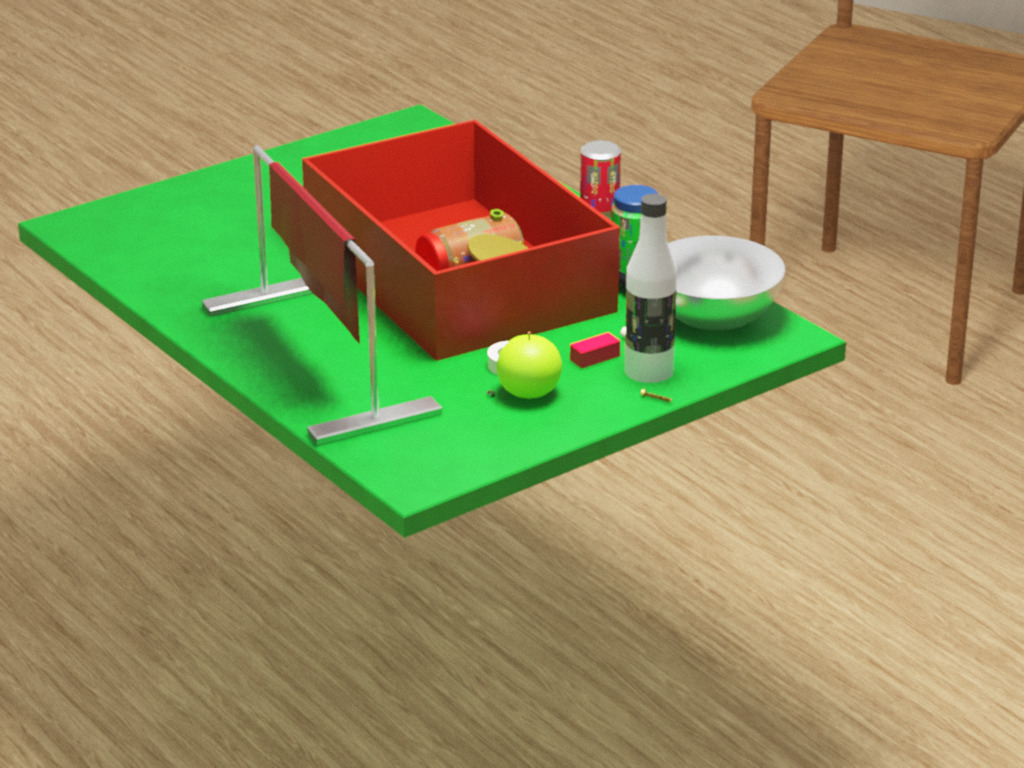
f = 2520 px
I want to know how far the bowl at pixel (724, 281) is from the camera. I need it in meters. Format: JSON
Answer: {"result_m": 3.23}
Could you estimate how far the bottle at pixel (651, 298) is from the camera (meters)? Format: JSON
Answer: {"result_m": 2.99}
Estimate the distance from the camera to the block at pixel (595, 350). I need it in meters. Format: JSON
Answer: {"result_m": 3.07}
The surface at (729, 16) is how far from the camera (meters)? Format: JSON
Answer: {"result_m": 5.90}
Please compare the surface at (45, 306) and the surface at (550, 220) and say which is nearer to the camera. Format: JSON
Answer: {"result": "surface at (550, 220)"}
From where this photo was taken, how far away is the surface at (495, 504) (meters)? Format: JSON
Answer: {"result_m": 4.07}
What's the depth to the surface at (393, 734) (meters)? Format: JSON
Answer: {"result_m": 3.55}
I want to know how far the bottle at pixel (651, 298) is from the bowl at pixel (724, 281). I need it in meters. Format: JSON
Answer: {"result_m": 0.27}
